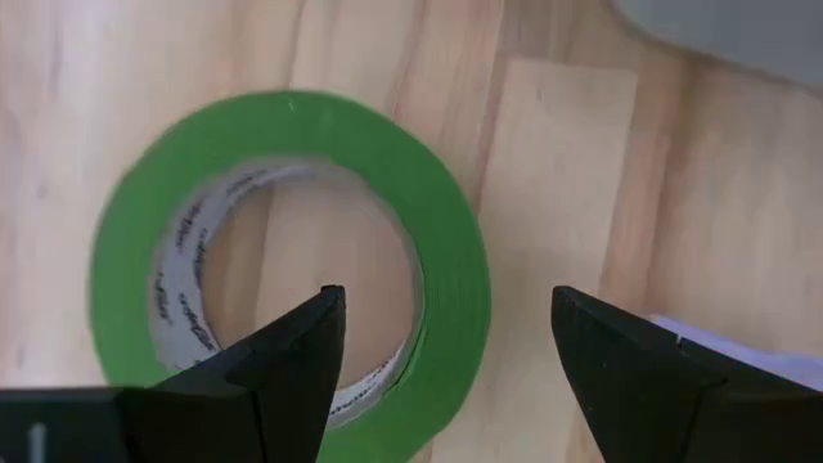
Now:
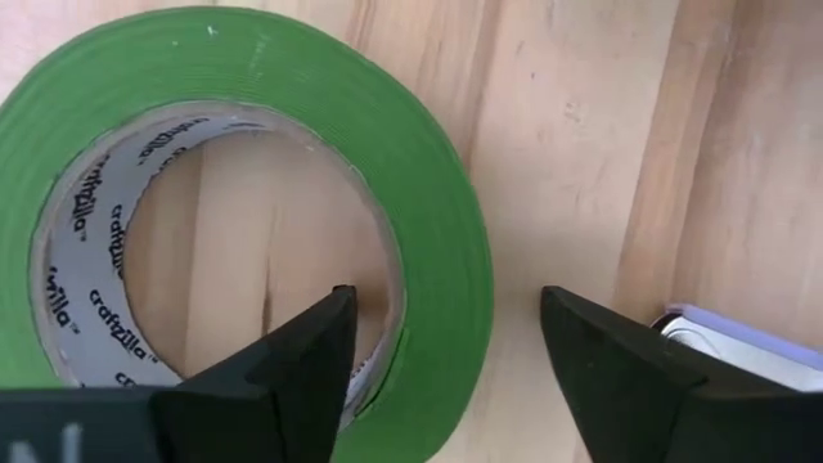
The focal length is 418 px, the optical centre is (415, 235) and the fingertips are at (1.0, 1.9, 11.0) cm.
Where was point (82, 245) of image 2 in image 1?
[179, 257]
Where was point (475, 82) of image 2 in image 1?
[483, 140]
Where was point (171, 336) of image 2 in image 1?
[237, 333]
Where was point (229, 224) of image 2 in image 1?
[290, 245]
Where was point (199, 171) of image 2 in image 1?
[269, 204]
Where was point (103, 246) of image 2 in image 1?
[190, 260]
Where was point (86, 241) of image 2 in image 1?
[182, 254]
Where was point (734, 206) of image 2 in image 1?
[692, 238]
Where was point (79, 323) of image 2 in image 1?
[172, 318]
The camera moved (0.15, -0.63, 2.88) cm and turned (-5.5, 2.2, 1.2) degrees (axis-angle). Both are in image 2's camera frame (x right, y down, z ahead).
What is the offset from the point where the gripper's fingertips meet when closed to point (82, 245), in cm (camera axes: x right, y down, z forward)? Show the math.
In image 1: (179, 257)
Lens distortion: small
With the camera's turn undone = (179, 257) rotated by (5.5, -2.2, -1.2) degrees = (158, 222)
Disparity in x = 158 - 82 = 76 px
Pixels from centre = 158 - 415 = -257 px
Depth = (focal length × move right - pixels from centre × move ahead) / disparity = (418 × 0.15 - (-257) × 2.88) / 76 = (62.7 - (-740.16)) / 76 = 802.86 / 76 = 10.6 cm
Right of the camera = (x - centre x) × depth / focal length = (82 - 415) × 10.6 / 418 = -8.4 cm
Down from the camera = (y - centre y) × depth / focal length = (245 - 235) × 10.6 / 418 = 0.3 cm
Offset = (right, down, depth) - fingertips = (-8.4, 0.3, 10.6) - (1.0, 1.9, 11.0) = (-9.4, -1.6, -0.4) cm
Between the fingers? no
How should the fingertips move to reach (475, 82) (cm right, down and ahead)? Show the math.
In image 1: (483, 140)
Lens distortion: small
With the camera's turn undone = (483, 140) rotated by (5.5, -2.2, -1.2) degrees = (466, 96)
Disparity in y = 96 - 82 = 14 px
Pixels from centre = 96 - 235 = -139 px
Depth = (focal length × move down - pixels from centre × move ahead) / disparity = (418 × (-0.63) - (-139) × 2.88) / 14 = (-263.34 - (-400.32)) / 14 = 136.98 / 14 = 9.8 cm
Right of the camera = (x - centre x) × depth / focal length = (475 - 415) × 9.8 / 418 = 1.4 cm
Down from the camera = (y - centre y) × depth / focal length = (82 - 235) × 9.8 / 418 = -3.6 cm
Offset = (right, down, depth) - fingertips = (1.4, -3.6, 9.8) - (1.0, 1.9, 11.0) = (0.4, -5.5, -1.2) cm
Between the fingers? no
